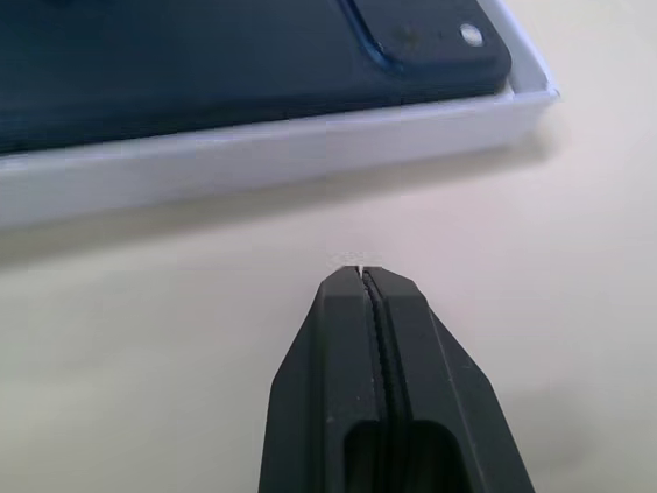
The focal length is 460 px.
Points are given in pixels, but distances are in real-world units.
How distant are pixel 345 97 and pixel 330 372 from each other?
0.071 metres

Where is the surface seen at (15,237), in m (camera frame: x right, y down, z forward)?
(-0.069, -0.002, 0.099)

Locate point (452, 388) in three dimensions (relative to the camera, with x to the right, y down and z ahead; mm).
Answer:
(17, 19, 63)

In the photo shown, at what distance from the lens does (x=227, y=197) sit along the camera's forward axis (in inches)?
4.34

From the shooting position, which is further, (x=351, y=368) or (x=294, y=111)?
(x=294, y=111)

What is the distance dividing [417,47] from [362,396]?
0.307ft

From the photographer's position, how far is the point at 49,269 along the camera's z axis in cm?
9.8

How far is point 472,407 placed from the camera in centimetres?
6.1

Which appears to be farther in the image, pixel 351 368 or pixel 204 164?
pixel 204 164

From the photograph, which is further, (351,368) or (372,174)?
(372,174)

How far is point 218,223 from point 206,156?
0.017 meters

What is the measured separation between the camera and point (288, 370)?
0.068 meters

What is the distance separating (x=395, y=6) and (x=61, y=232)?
4.00 inches

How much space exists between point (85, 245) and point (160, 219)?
0.67 inches

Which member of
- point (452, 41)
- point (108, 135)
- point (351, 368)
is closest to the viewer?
point (351, 368)

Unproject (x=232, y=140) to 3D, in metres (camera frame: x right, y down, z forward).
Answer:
(-0.021, -0.023, 0.100)

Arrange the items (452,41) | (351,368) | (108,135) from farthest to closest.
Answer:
1. (452,41)
2. (108,135)
3. (351,368)

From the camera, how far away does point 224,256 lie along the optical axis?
0.349 ft

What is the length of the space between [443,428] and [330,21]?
0.334 feet

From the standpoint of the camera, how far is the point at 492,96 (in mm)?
130

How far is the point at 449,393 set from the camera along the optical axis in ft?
0.202

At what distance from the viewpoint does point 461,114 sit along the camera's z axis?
120 millimetres

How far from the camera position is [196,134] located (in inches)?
3.91
